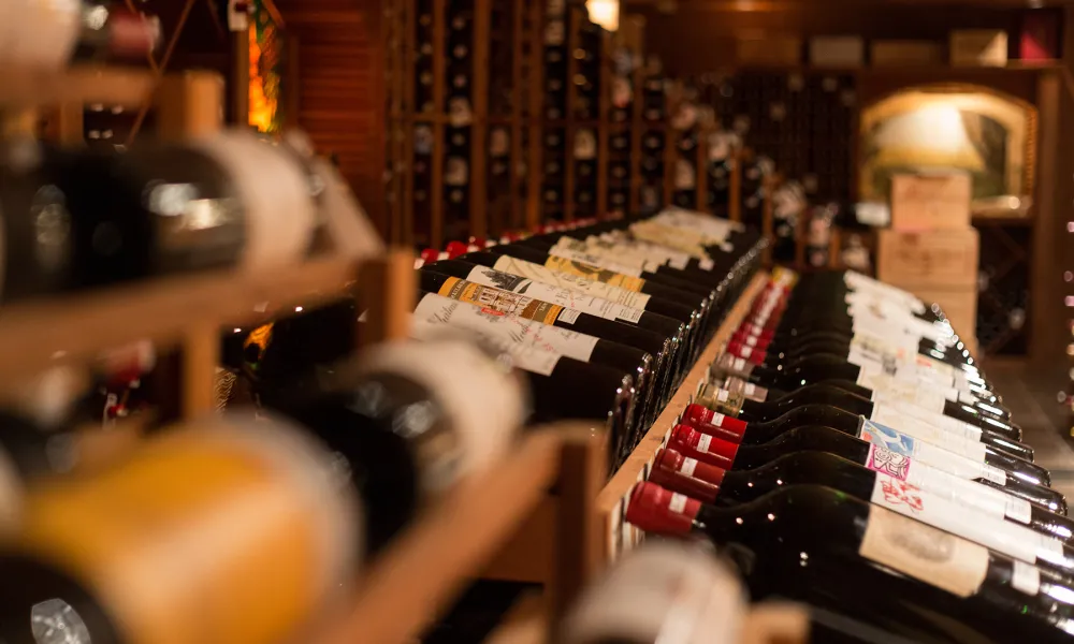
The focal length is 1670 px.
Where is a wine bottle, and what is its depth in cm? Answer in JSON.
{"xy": [865, 457], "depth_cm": 114.6}
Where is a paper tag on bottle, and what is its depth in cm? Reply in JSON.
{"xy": [506, 326], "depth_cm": 110.4}
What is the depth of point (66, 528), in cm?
83.1
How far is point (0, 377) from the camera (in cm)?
82.7
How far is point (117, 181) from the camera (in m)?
0.874
